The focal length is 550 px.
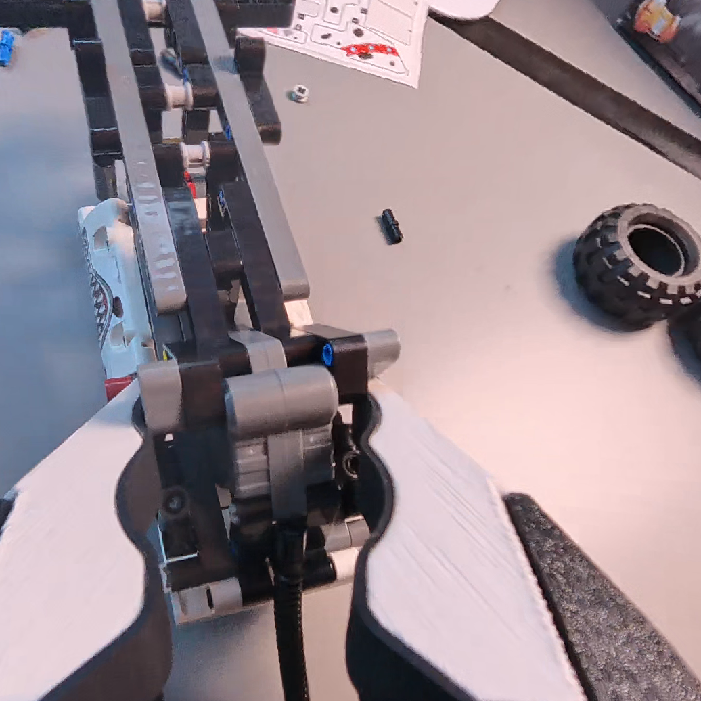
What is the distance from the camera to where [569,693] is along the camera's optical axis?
0.207 ft

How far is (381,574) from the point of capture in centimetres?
7.6

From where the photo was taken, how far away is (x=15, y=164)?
22.1cm

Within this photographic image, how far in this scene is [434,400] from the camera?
0.745 feet

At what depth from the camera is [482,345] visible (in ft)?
0.816

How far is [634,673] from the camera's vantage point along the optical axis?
6.7cm

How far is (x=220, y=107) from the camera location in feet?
0.526

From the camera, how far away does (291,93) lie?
0.956 feet

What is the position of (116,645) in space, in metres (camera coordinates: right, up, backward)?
(-0.029, -0.037, -0.059)

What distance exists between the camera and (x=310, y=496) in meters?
0.123
